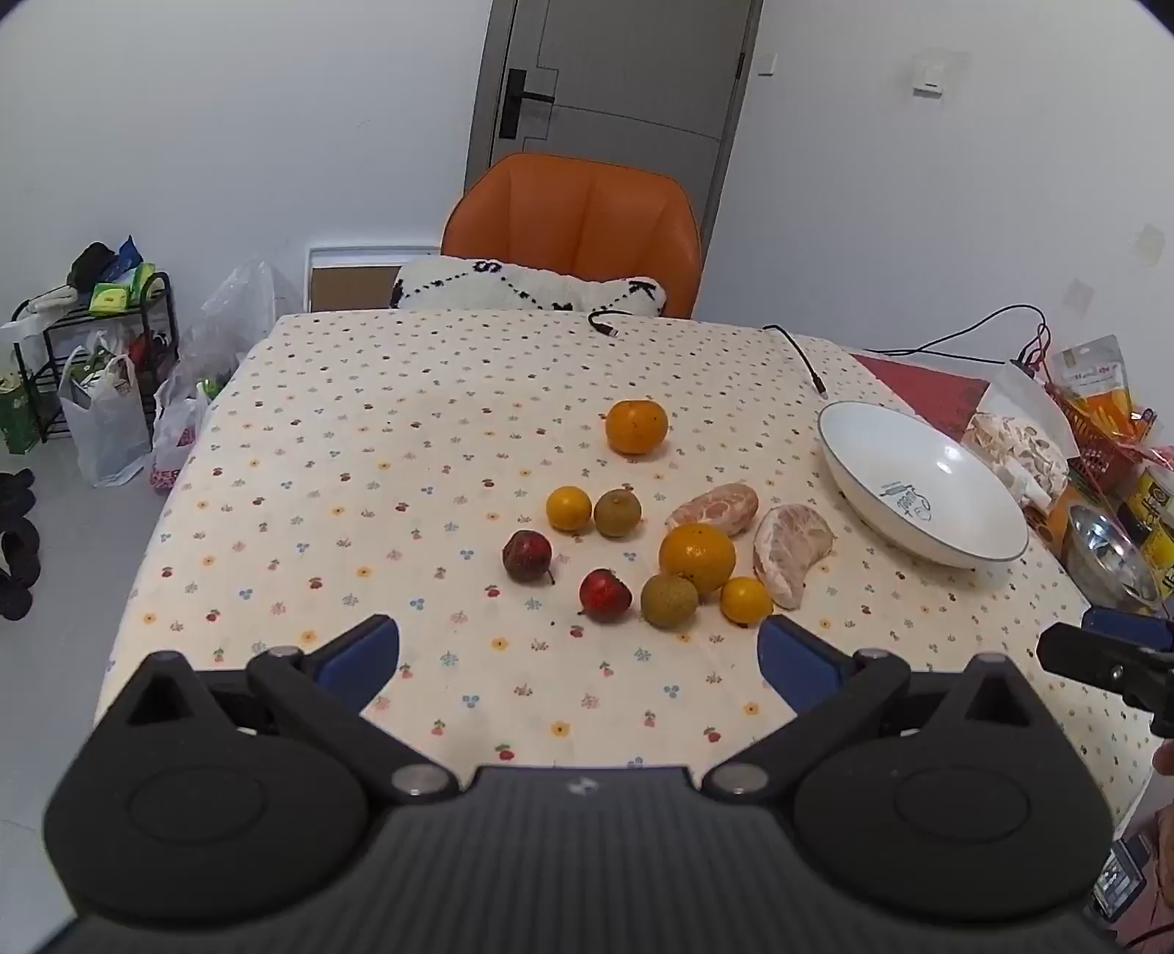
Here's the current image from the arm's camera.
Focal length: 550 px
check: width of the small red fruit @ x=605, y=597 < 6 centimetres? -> yes
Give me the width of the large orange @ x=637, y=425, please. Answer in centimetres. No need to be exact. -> That'd be about 4 centimetres.
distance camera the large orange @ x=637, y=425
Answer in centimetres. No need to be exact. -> 36 centimetres from the camera.
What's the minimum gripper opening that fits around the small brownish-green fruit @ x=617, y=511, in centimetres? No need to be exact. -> roughly 3 centimetres
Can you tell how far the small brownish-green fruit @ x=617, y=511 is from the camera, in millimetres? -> The small brownish-green fruit @ x=617, y=511 sits about 300 millimetres away.
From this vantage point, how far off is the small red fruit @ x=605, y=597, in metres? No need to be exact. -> Looks like 0.25 metres.
